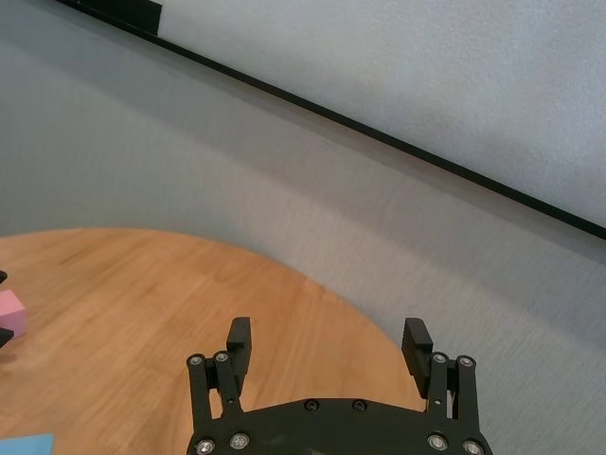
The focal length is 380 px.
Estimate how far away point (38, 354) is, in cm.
31.9
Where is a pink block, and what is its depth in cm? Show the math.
Position in the image: (11, 308)
Opposite edges: (12, 292), (12, 330)
Span in the image = 330 - 292 = 38 px
True span ≈ 3.3 cm
Distance from the camera = focal length · true span / span in the image = 380 · 3.3 / 38 = 33.0 cm
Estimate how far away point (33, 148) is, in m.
0.81
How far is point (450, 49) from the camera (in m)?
0.41
